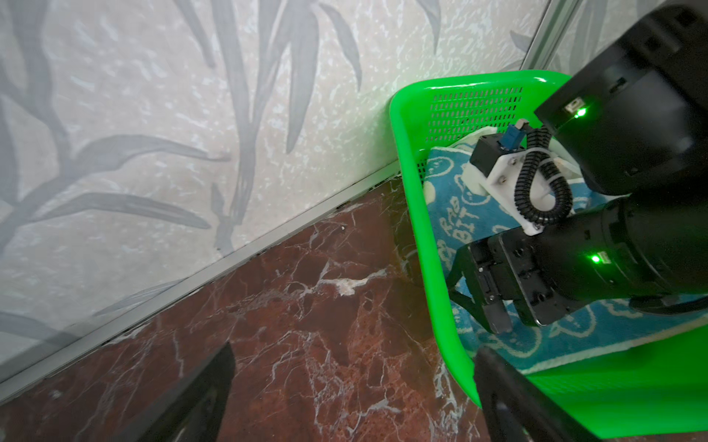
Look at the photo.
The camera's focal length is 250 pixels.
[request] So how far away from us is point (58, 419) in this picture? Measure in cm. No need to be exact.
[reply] Approximately 26 centimeters.
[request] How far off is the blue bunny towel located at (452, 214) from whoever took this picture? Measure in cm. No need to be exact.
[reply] Approximately 34 centimeters.
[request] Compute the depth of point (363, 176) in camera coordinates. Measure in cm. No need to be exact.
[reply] Approximately 42 centimeters.
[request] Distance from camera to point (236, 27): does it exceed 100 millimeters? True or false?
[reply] True.
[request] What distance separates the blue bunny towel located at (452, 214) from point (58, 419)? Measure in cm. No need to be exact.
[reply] Approximately 49 centimeters.
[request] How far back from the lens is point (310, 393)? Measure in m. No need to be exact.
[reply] Approximately 0.25 meters.
